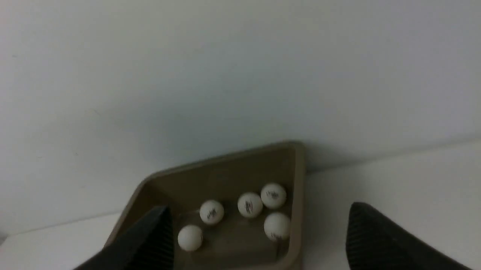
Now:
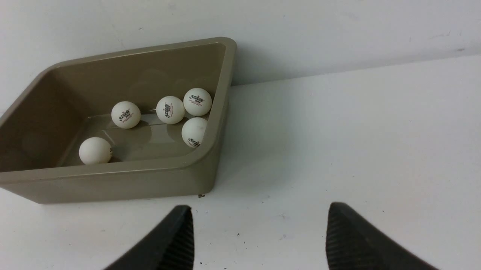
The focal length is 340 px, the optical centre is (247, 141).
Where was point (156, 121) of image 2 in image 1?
[237, 215]
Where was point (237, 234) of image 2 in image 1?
out of view
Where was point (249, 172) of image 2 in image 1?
[332, 267]
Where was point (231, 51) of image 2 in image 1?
[300, 153]
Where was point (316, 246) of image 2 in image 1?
out of view
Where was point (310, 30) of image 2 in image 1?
[370, 123]
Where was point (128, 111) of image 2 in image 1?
[214, 210]
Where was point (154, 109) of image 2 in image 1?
[235, 205]
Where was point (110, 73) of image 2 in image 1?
[196, 177]
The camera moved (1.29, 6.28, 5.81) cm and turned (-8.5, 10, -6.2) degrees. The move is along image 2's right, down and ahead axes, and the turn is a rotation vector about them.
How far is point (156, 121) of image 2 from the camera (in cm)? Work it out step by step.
In image 1: (237, 215)
Lens distortion: small
Corrected for the turn = (237, 215) rotated by (8.5, -10, 6.2) degrees = (172, 160)
Shift in y = 160 − 121 = 39 px
Pixels from centre = 160 − 141 = 19 px
Depth = (focal length × move down − pixels from centre × move ahead) / shift = (340 × 6.28 − 19 × 5.81) / 39 = (2135.2 − 110.39) / 39 = 2024.81 / 39 = 51.9 cm
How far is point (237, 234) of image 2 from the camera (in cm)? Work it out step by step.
In image 1: out of view, so can't triangulate
Depth by eye ≈ 35.4 cm
